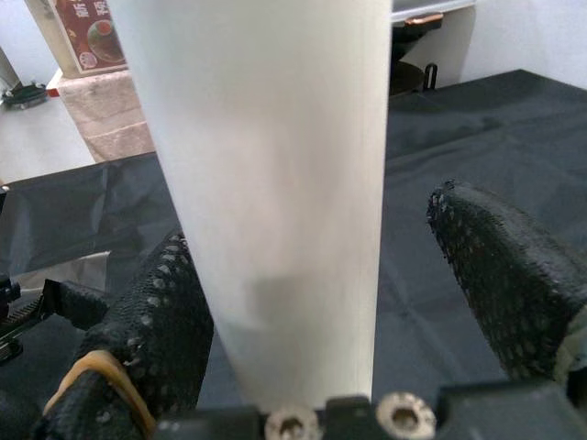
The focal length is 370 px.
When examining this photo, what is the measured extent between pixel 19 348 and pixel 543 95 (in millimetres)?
798

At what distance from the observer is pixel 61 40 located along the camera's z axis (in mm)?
671

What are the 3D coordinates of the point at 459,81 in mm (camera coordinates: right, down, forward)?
(364, -296, 810)

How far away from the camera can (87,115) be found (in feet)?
2.397

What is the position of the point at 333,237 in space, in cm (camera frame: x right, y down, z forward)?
(0.7, 0.4, 6.3)

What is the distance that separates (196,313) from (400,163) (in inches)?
18.39

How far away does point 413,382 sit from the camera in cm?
26.2

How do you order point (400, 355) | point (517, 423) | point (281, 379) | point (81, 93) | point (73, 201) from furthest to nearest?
point (81, 93) → point (73, 201) → point (400, 355) → point (281, 379) → point (517, 423)

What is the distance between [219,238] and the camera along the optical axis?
0.062 meters

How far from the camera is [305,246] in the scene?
62mm

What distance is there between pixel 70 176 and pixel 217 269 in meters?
0.455

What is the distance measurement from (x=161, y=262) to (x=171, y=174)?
20 mm

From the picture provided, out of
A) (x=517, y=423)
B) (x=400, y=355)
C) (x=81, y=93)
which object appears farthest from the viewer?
(x=81, y=93)

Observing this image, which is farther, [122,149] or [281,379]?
[122,149]

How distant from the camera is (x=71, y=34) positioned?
0.665 meters

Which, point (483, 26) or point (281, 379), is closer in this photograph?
point (281, 379)

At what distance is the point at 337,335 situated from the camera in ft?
0.246

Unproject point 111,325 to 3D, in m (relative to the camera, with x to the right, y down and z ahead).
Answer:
(-0.030, 0.018, 0.061)

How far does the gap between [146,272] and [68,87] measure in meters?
0.779

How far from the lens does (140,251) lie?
0.349m

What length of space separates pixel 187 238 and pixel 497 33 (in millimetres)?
812

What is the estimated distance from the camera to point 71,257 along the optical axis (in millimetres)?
337

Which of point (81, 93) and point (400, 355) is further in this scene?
point (81, 93)
